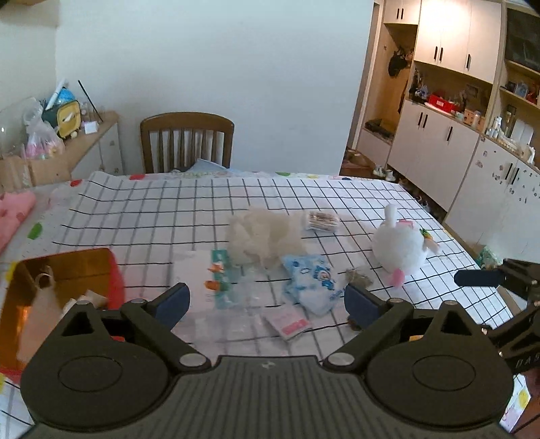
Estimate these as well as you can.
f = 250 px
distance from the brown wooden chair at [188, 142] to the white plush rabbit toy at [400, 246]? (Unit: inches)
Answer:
Best guess: 42.1 in.
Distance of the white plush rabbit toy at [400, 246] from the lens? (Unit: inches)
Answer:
Maybe 15.0 in.
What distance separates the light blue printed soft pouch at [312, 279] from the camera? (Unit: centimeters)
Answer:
Roughly 37.6 cm.
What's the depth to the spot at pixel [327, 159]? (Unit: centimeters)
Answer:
About 148.0 cm from the camera.
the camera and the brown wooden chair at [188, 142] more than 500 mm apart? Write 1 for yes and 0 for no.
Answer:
1
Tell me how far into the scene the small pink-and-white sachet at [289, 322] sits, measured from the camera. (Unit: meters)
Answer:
It's about 0.311 m away.
